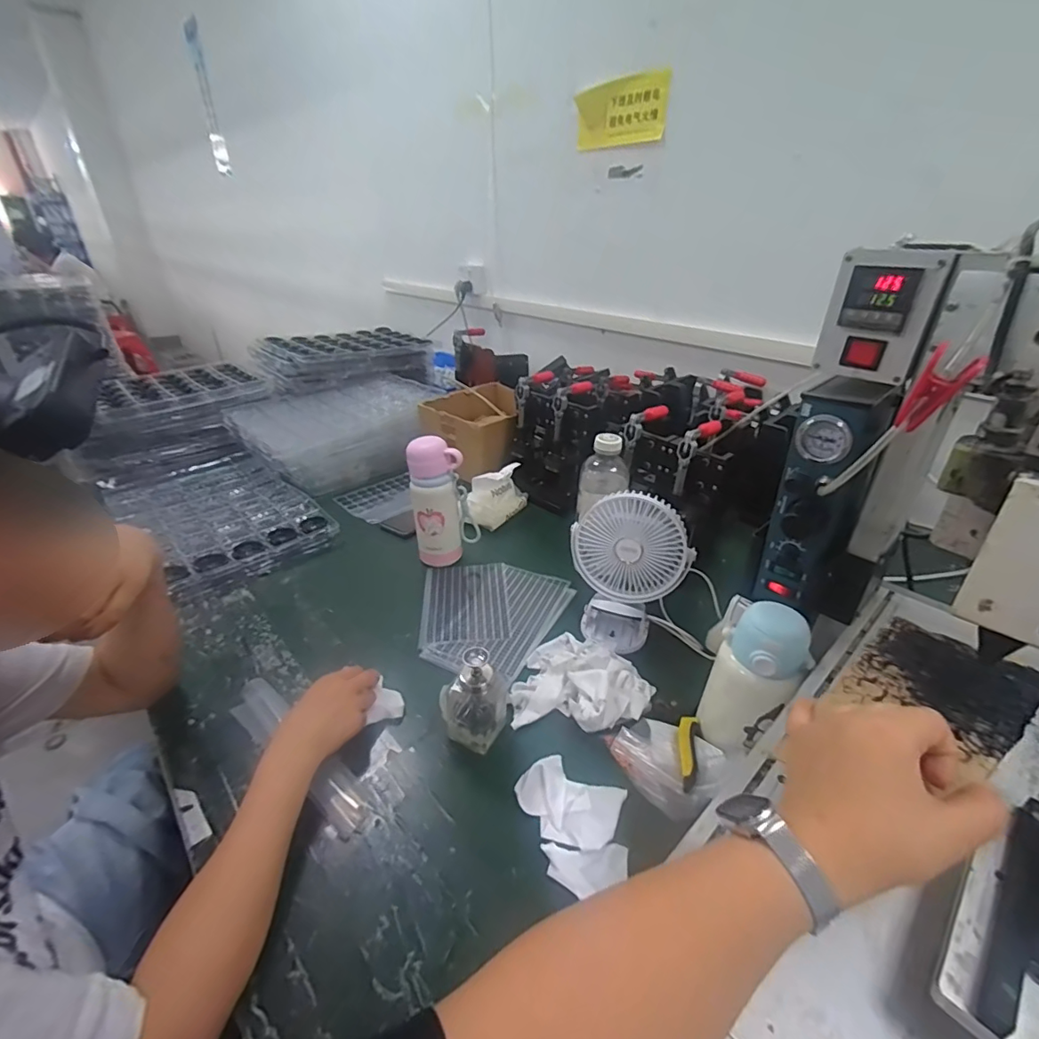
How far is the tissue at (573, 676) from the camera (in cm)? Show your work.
Edge pixels: (510, 692), (656, 692)
Physical size ≈ 18.0 cm
Size in pixels = 656 - 510 = 146 px
Focal length ≈ 500 px
Depth = focal length × physical size / size in pixels = 500 × 18.0 / 146 = 61.6 cm
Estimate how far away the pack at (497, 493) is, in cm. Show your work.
Edge pixels: (493, 472), (493, 532)
Physical size ≈ 11.3 cm
Size in pixels = 532 - 472 = 60 px
Depth = focal length × physical size / size in pixels = 500 × 11.3 / 60 = 94.2 cm
